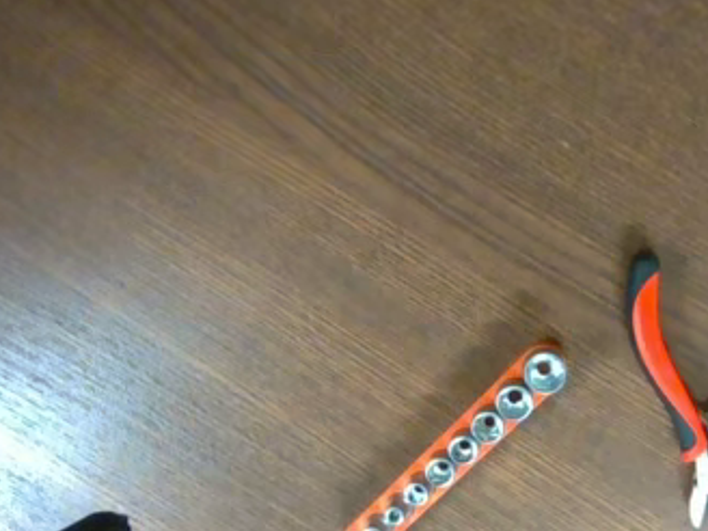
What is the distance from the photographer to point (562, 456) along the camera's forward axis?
27.1 cm

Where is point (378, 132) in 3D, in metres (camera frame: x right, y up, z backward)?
(0.011, 0.053, -0.286)

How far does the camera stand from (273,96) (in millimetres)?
297

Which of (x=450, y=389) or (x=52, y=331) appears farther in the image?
(x=52, y=331)

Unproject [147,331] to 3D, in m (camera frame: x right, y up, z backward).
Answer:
(-0.085, -0.028, -0.314)

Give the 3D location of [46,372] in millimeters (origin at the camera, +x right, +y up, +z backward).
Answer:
(-131, -47, -327)

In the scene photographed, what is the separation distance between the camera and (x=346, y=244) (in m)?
0.291

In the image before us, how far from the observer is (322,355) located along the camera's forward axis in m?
0.295

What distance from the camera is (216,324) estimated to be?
306 mm

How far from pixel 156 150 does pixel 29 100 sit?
60 millimetres

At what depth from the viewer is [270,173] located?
0.298m

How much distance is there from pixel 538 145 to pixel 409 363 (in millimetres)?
102

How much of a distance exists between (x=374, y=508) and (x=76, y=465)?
13.6cm

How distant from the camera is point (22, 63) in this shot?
0.324m

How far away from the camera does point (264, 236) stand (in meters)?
0.300

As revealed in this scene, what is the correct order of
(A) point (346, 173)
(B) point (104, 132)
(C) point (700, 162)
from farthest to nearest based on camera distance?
(B) point (104, 132) → (A) point (346, 173) → (C) point (700, 162)

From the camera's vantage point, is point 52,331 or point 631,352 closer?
point 631,352

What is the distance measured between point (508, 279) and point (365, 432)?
0.285 feet

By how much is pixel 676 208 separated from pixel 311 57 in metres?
0.157

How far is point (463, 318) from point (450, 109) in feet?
0.273

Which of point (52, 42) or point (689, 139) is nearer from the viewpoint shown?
point (689, 139)

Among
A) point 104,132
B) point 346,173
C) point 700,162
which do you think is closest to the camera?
point 700,162

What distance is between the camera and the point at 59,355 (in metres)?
0.325
